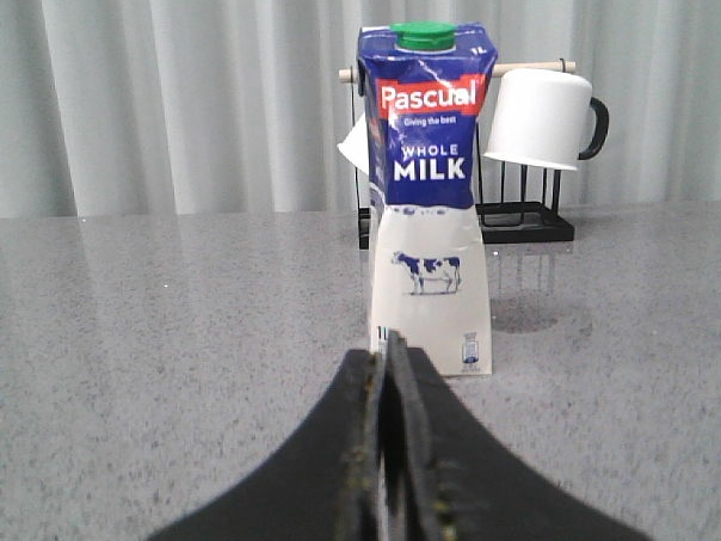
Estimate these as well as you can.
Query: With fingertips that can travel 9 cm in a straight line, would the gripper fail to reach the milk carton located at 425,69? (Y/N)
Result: Y
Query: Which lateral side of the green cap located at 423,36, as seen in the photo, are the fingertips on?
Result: left
